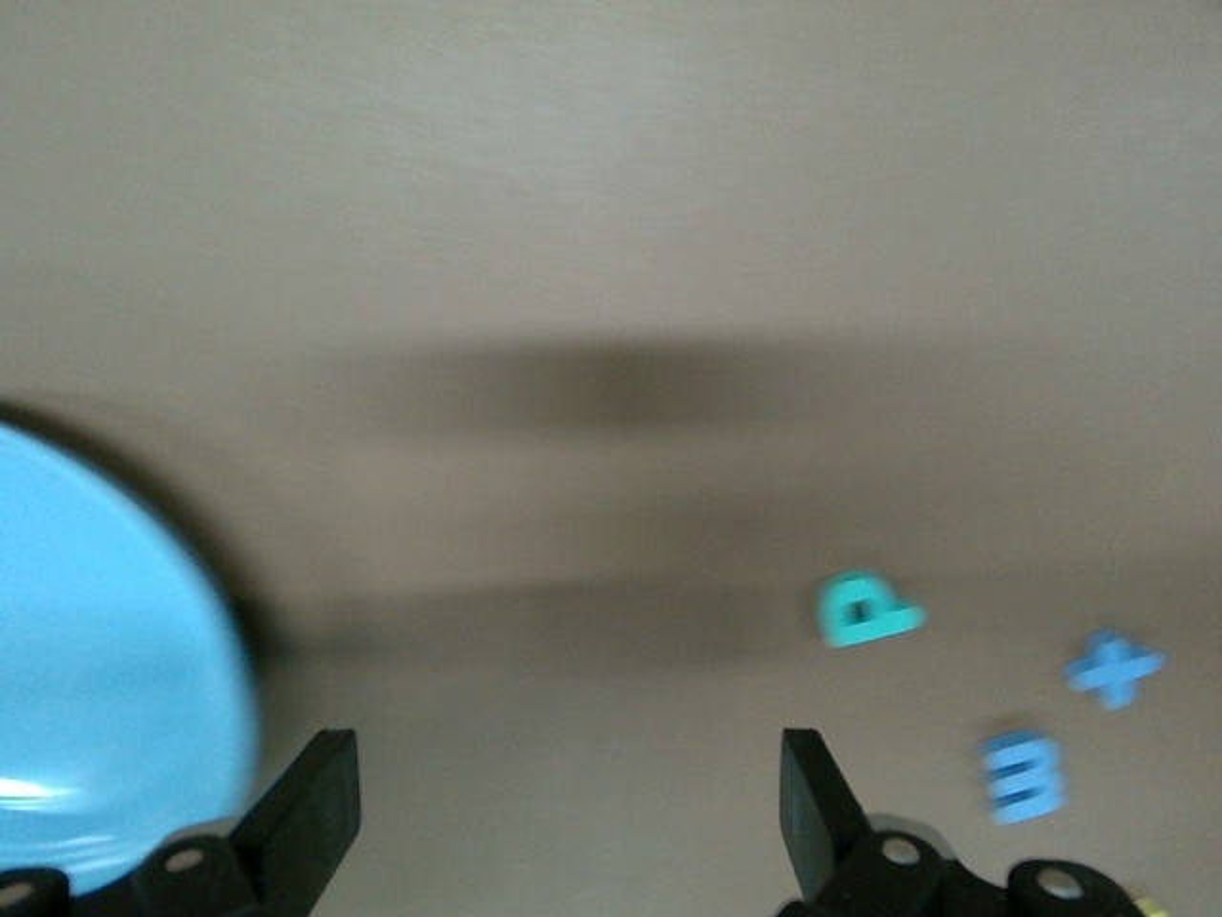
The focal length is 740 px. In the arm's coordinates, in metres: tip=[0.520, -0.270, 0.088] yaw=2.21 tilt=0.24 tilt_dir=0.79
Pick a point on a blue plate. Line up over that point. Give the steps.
Blue plate: at (128, 744)
Spot straight below the gripper: (576, 558)
Gap right in the image ≈ -0.160 m
Gap up in the image ≈ -0.063 m
Image right, in the arm's axes = (cos(yaw), sin(yaw)) = (cos(2.21), sin(2.21)) = (-0.597, 0.803)
Image up, in the arm's axes = (-sin(yaw), cos(yaw)) = (-0.803, -0.597)
Move = gap right · image right + gap up · image up = -0.160 · (-0.597, 0.803) + (-0.063) · (-0.803, -0.597) = (0.146, -0.091) m
Target = tip + move = (0.520, -0.270) + (0.146, -0.091) = (0.666, -0.361) m
Distance to move = √(0.146² + (-0.091)²) = 0.172 m
Lined up before moving (within 0.02 m)? 0.172 ≥ 0.02, so no
